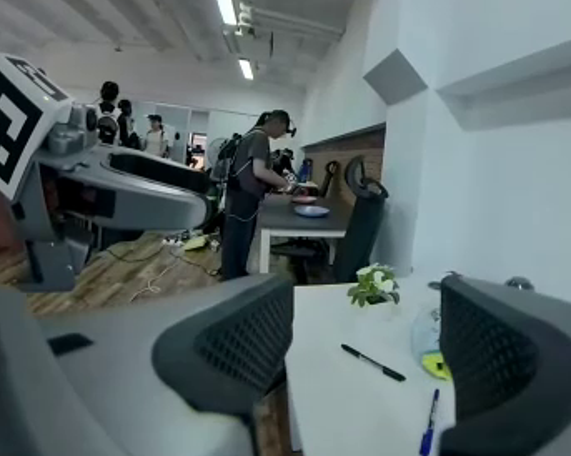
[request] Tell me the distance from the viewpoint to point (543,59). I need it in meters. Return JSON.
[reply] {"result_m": 0.29}
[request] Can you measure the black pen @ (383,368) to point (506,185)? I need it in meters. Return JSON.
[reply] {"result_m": 0.65}
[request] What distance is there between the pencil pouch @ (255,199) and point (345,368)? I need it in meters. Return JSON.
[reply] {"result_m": null}
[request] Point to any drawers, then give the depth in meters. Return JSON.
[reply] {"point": null, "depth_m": null}
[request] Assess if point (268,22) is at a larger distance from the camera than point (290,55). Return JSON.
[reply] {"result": false}
